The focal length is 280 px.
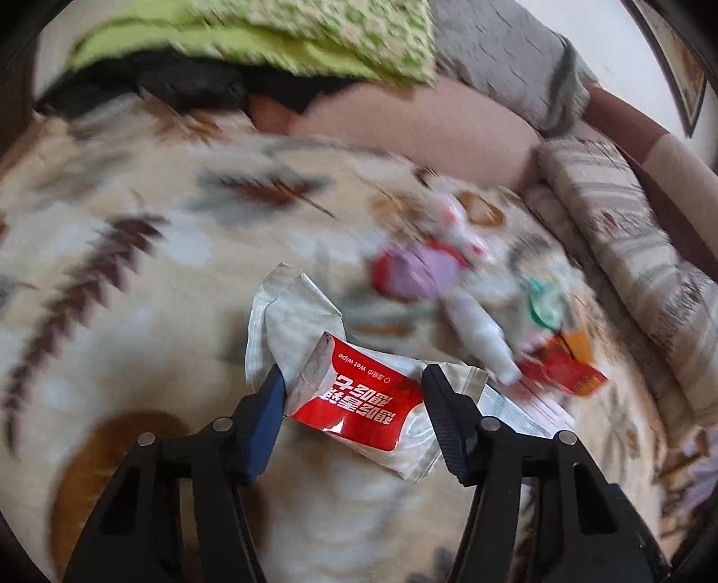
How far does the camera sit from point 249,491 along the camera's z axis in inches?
4.13

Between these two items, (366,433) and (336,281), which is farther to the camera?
(336,281)

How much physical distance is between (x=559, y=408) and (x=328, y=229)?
27.1 cm

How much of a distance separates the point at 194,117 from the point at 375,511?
1.658ft

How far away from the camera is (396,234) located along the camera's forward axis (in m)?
0.280

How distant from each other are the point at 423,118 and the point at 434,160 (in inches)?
3.62

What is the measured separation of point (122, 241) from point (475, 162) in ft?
2.047

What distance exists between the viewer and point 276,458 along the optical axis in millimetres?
121

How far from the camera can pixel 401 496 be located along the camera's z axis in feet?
0.412

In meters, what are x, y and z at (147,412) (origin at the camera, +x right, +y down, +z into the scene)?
(-0.112, 0.061, 0.107)

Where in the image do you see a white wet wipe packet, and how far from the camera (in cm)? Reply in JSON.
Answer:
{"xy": [373, 417], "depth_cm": 11.4}

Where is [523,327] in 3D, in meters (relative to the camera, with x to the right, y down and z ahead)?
(0.128, 0.022, 0.184)

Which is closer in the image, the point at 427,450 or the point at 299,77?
the point at 427,450

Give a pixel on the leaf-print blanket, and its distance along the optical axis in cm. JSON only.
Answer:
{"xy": [135, 292], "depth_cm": 14.5}

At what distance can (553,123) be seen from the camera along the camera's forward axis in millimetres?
546

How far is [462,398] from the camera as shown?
3.50 inches

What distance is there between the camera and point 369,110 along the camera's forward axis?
414 mm

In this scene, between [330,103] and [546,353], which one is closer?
[546,353]

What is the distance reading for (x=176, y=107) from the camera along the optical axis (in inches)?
10.41
